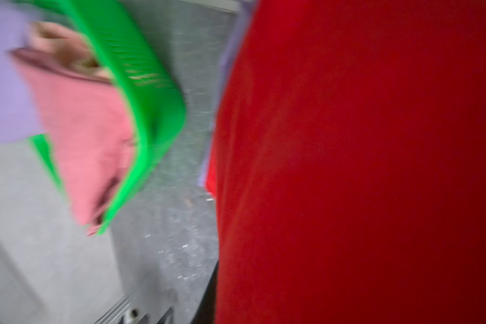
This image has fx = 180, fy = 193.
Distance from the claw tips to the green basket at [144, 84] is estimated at 7.3 inches.
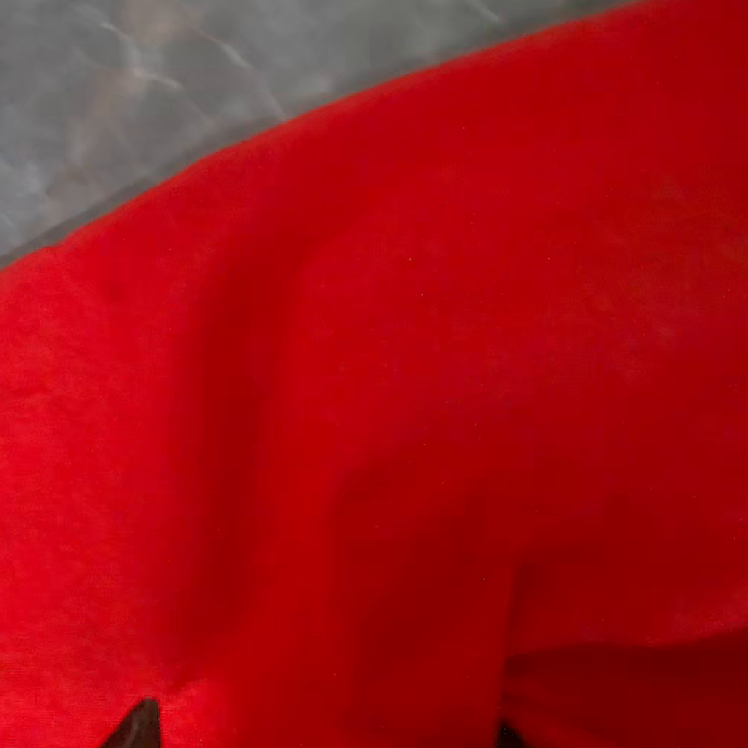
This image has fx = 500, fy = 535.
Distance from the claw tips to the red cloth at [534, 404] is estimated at 2.7 inches.
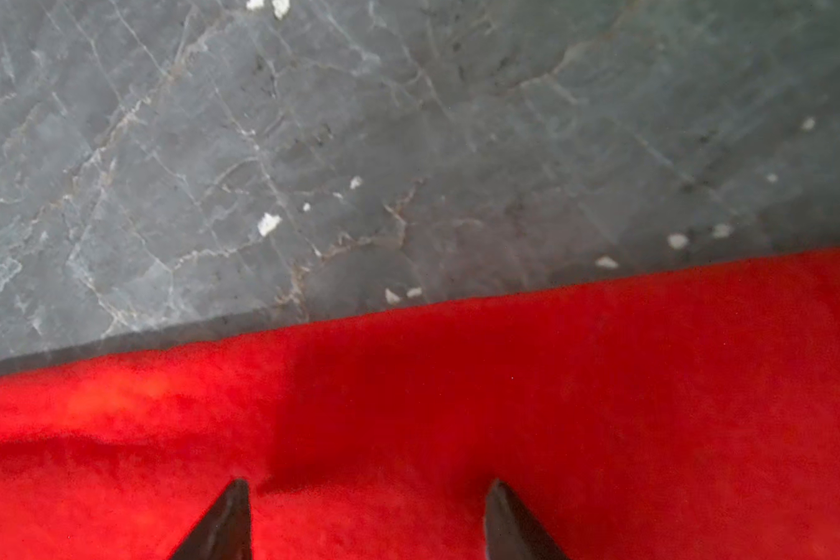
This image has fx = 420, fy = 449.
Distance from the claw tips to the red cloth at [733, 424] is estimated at 3.0 inches.
